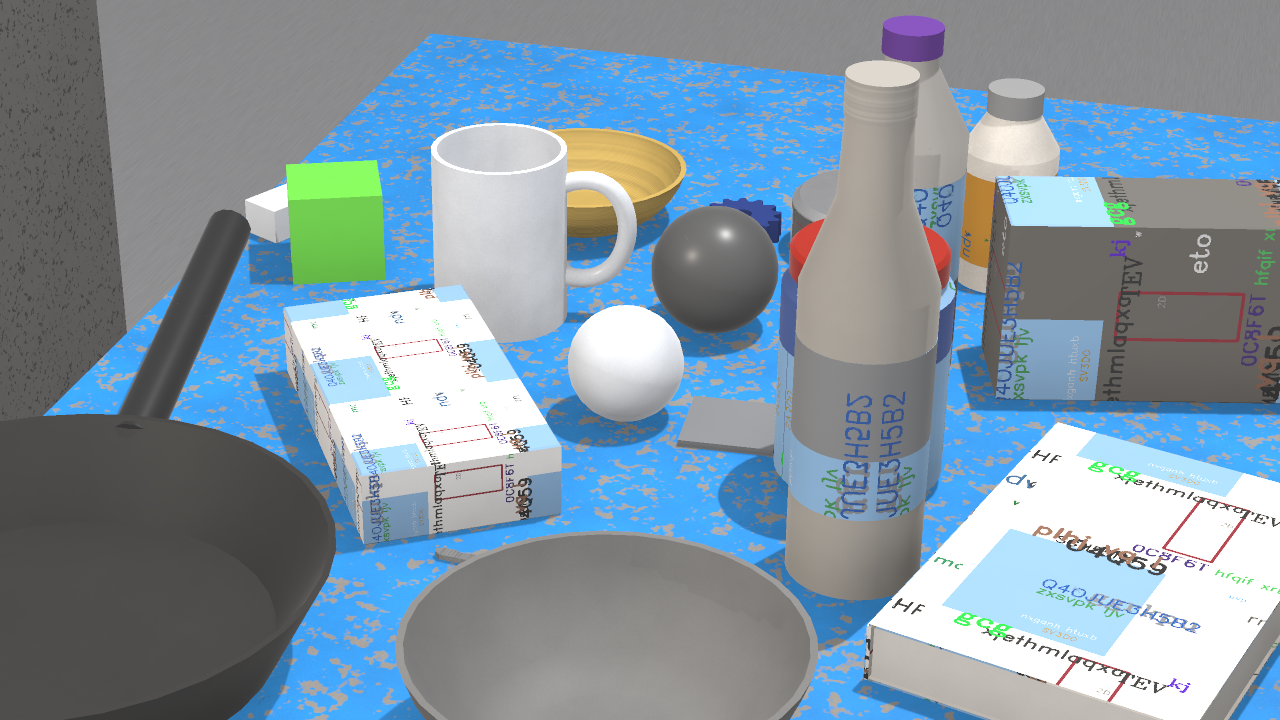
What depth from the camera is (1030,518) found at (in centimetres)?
107.0

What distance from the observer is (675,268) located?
125.4 cm

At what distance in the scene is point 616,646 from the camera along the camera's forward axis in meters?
1.00

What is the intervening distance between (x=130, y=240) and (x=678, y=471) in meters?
1.78

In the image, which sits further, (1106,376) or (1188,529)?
(1106,376)

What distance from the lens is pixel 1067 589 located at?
101.9 cm

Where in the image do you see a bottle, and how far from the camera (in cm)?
(865, 357), 100.6 cm

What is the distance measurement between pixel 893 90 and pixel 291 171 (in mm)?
478

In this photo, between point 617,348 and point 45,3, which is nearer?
point 617,348

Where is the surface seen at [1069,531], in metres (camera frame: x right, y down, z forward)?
(0.186, 0.074, 1.061)

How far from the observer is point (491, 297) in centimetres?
126.3

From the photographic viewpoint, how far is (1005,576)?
40.45 inches

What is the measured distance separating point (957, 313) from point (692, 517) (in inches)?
10.29

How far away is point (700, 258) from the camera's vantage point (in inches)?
49.12

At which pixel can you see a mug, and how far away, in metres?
(515, 225), 1.245 metres

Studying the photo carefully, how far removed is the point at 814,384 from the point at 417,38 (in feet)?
8.19

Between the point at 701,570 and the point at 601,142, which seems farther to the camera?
the point at 601,142

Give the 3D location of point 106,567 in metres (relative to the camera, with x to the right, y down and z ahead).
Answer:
(-0.233, 0.091, 1.068)

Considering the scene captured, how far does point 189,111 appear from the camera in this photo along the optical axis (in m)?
3.19
